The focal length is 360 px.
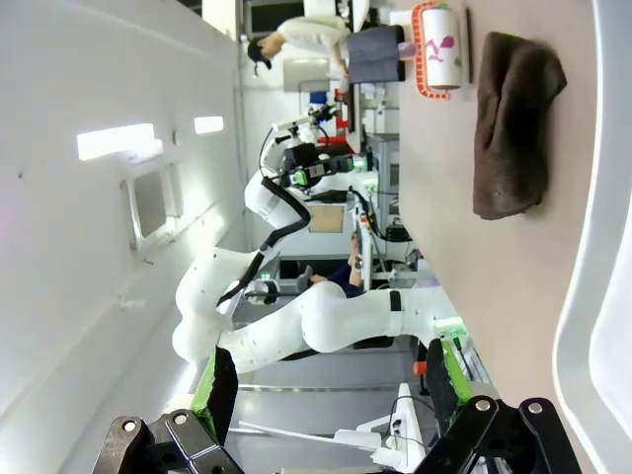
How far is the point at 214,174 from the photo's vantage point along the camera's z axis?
432.0cm

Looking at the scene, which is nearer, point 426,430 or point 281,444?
point 426,430

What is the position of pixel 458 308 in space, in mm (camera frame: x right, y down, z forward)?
(213, 96, 503)

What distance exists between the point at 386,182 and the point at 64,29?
2249 mm

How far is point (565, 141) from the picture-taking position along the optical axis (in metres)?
0.227

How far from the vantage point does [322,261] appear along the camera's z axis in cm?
578.9

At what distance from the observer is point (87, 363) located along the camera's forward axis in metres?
1.935

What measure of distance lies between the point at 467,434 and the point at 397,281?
241.3 cm

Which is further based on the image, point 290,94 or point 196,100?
point 290,94

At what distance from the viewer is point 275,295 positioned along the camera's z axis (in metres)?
2.360

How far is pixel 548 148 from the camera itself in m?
0.253

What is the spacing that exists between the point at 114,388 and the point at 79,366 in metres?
0.431

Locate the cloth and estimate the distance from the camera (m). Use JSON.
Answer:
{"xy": [513, 118], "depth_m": 0.246}

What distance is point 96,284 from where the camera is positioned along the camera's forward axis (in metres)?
2.108

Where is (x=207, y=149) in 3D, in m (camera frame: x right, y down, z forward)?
(-1.286, -1.123, 4.069)

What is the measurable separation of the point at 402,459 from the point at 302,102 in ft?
16.961

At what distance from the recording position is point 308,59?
4.952 metres

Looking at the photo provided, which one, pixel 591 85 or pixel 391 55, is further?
pixel 391 55
